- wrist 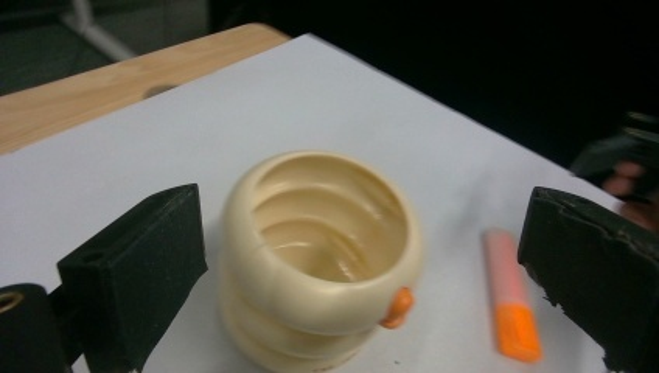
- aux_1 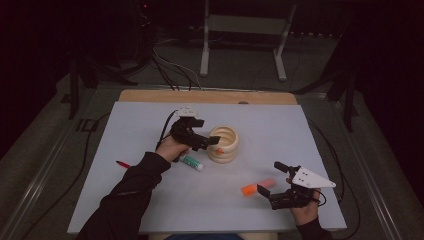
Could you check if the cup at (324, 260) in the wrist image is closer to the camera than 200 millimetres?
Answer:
No
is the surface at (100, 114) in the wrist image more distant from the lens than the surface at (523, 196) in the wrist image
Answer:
No
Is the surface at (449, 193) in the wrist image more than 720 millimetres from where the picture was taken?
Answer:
No
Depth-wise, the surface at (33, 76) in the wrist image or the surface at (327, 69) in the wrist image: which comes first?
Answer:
surface at (327, 69) in the wrist image
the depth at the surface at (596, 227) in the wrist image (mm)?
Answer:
66
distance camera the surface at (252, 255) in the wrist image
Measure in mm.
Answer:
140
